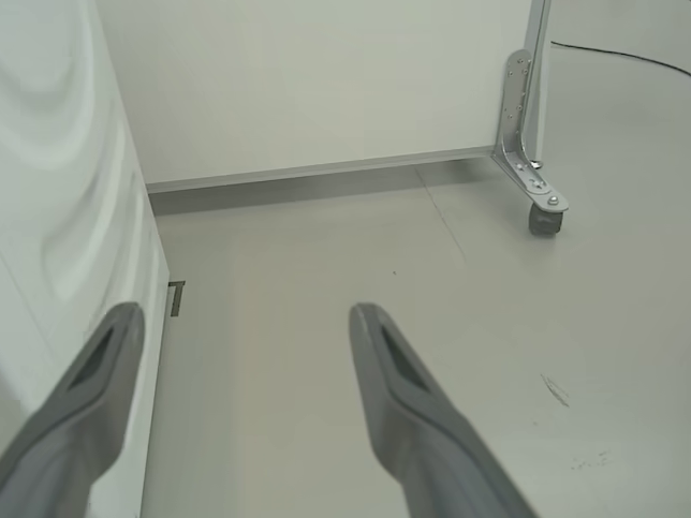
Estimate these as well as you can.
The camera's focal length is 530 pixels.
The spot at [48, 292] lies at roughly 305 mm from the camera.
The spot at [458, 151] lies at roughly 878 mm from the camera.
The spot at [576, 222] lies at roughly 831 mm from the camera.
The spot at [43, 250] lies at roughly 302 mm from the camera.
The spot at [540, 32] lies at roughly 777 mm from the camera.
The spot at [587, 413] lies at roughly 570 mm from the camera.
